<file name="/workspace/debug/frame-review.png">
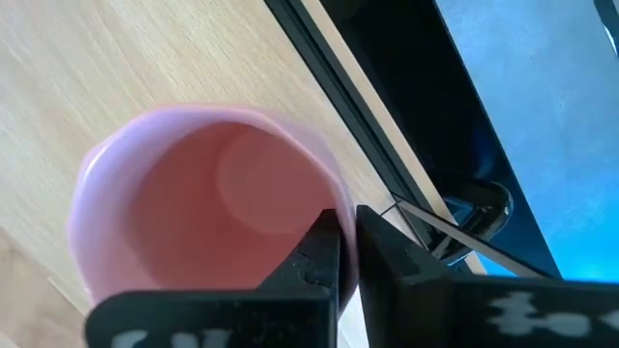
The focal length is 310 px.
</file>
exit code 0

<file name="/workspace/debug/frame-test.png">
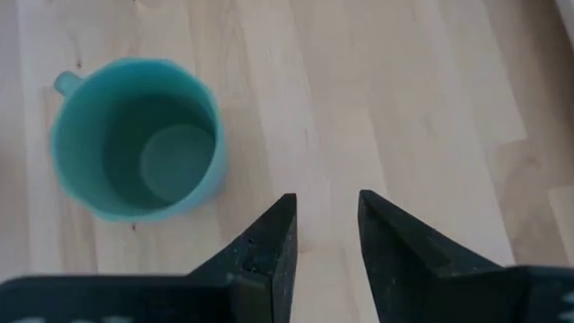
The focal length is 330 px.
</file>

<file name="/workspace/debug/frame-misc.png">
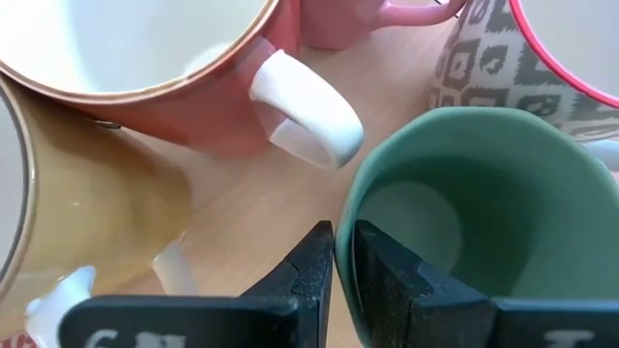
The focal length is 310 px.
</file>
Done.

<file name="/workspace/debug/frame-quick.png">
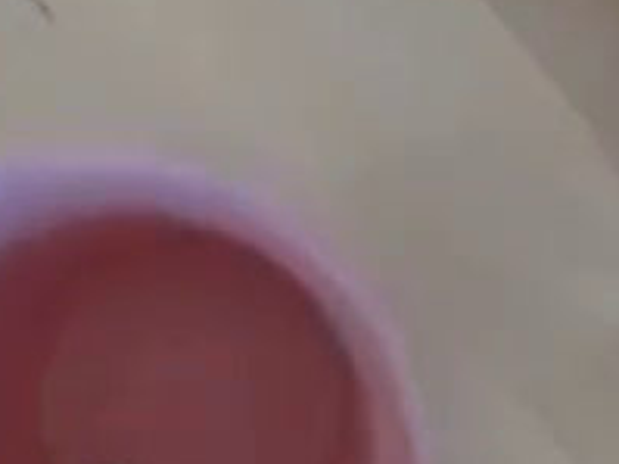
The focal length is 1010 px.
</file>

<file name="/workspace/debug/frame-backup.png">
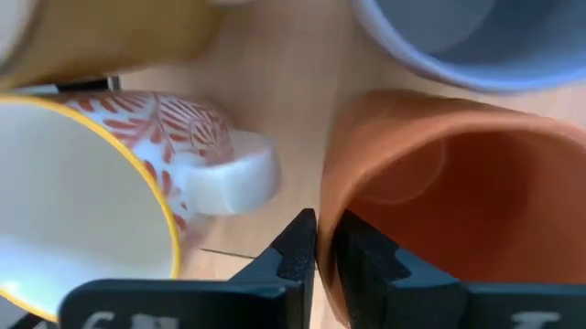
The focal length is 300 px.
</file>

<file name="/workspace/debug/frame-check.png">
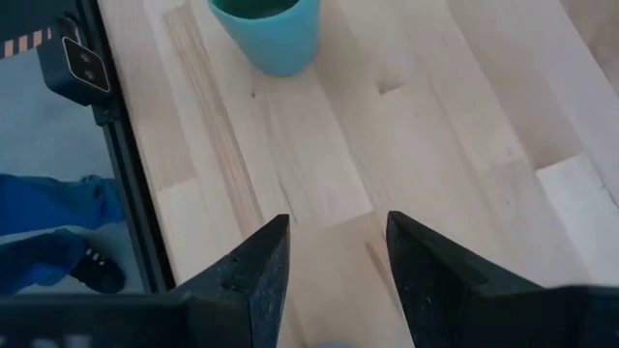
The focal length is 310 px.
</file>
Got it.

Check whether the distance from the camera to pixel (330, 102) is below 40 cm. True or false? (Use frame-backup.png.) True.
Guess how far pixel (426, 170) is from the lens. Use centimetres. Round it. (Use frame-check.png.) 28 cm.
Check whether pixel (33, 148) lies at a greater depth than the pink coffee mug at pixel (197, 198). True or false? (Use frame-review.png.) True.
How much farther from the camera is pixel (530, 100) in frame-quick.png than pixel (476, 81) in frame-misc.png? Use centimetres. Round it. 10 cm.
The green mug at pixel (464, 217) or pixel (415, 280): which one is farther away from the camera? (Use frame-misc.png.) The green mug at pixel (464, 217).
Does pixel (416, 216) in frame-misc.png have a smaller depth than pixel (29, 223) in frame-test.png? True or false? True.
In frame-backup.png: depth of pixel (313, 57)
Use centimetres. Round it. 16 cm.
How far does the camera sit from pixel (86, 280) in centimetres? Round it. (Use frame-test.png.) 4 cm.
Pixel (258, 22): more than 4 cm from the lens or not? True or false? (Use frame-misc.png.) True.
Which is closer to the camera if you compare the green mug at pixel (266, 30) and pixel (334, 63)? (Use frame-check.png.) The green mug at pixel (266, 30).
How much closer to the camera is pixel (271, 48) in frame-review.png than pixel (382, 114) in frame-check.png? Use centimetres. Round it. 11 cm.
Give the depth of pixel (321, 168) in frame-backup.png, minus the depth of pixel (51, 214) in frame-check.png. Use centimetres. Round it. -64 cm.
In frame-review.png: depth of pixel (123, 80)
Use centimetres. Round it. 17 cm.
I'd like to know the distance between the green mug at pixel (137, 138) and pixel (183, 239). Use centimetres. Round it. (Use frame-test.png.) 9 cm.
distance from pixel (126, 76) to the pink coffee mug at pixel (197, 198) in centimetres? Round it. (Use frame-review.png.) 9 cm.
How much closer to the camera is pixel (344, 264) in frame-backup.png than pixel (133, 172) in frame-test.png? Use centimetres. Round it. 16 cm.
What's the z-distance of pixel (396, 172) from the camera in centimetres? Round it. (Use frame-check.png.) 28 cm.
